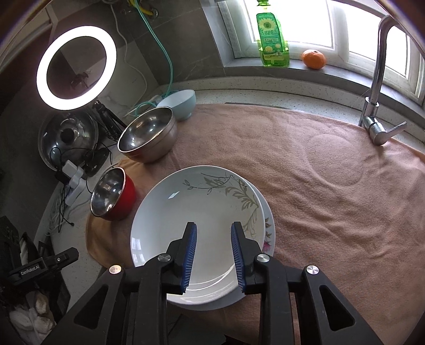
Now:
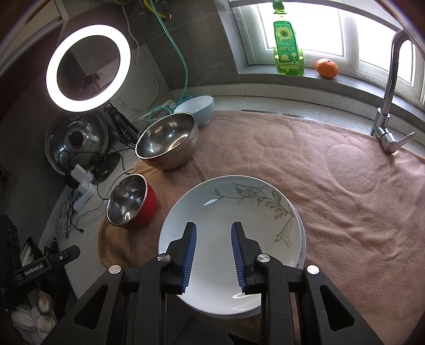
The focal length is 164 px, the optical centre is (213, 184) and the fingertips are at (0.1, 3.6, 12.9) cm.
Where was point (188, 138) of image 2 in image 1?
[165, 131]
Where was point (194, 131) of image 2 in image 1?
[170, 124]
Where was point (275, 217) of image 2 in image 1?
[241, 208]
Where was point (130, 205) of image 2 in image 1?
[113, 197]
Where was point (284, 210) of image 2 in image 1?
[250, 201]
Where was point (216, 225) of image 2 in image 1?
[186, 216]
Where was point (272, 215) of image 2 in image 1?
[239, 206]
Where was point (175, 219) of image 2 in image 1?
[147, 210]
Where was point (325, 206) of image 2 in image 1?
[302, 198]
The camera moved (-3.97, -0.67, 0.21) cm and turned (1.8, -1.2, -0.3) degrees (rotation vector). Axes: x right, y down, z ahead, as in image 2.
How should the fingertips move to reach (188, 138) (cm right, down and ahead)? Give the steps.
In image 1: (165, 131)
Lens distortion: too large to triangulate
Estimated depth: about 28.8 cm
Right of the camera: about -4.5 cm
Down from the camera: about -8.3 cm
Offset = (right, down, depth) - fingertips = (-4.5, -8.3, 28.8) - (0.1, 3.6, 12.9) = (-4.6, -11.9, 15.9) cm
Is that point where the fingertips would close? no
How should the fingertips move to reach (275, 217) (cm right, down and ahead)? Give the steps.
In image 1: (241, 208)
Lens distortion: too large to triangulate
Estimated depth: about 19.7 cm
Right of the camera: about 7.9 cm
Down from the camera: about 4.3 cm
Offset = (right, down, depth) - fingertips = (7.9, 4.3, 19.7) - (0.1, 3.6, 12.9) = (7.8, 0.7, 6.8) cm
Is that point where the fingertips would close? no
